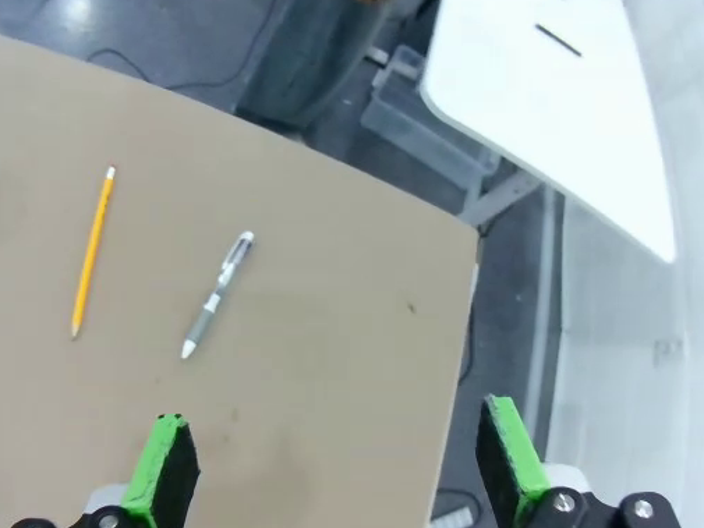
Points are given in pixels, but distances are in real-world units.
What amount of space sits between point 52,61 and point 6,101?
2.87 inches

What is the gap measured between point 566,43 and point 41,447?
3.761 ft

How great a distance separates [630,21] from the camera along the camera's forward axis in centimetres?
199.3

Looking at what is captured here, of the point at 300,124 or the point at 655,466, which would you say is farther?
the point at 300,124

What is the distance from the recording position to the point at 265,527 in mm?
409

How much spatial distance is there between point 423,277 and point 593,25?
0.960 metres

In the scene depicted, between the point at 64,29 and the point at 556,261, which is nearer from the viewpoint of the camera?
the point at 64,29

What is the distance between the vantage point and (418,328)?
54.7 cm

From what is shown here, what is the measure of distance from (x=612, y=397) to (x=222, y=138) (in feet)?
4.718

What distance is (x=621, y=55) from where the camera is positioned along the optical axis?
109.2 centimetres

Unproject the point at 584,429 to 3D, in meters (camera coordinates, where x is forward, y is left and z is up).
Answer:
(1.481, -0.774, -0.531)

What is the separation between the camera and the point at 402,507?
467 millimetres

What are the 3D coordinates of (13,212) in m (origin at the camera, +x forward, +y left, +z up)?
(0.411, 0.326, 0.056)

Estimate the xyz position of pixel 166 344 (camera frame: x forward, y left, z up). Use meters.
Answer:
(0.433, 0.168, -0.072)

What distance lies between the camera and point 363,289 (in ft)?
1.758

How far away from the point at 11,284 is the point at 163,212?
6.54 inches

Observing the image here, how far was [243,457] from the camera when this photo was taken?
425 millimetres

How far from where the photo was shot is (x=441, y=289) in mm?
577

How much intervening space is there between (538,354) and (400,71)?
1164 millimetres

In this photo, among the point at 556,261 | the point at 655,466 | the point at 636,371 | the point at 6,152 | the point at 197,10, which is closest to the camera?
the point at 6,152

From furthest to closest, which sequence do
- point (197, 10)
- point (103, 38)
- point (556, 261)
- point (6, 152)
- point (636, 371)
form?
1. point (556, 261)
2. point (197, 10)
3. point (103, 38)
4. point (636, 371)
5. point (6, 152)

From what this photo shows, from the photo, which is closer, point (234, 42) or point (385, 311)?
point (385, 311)

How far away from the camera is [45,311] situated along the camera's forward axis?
39.6 centimetres
